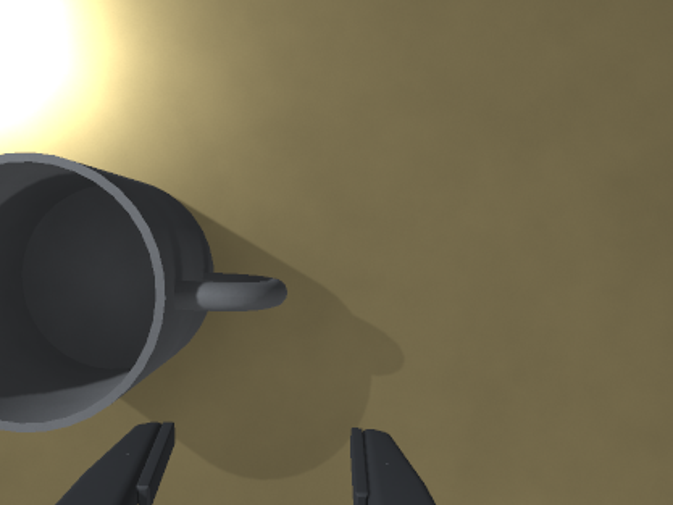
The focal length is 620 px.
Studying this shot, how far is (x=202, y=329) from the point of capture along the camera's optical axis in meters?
0.286

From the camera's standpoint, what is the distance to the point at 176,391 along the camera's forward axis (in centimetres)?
28.6

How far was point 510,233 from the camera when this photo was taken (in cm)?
28.7

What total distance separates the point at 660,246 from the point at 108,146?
0.256m

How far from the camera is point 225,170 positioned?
0.284 metres

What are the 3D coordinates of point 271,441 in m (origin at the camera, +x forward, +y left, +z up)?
(0.287, 0.030, -0.087)

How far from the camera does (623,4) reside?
28.5cm

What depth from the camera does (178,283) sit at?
0.212m

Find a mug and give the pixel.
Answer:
(50, 289)

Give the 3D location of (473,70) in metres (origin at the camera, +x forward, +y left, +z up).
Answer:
(0.285, -0.062, 0.083)

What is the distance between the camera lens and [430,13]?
0.932ft

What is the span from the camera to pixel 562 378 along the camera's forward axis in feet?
0.948
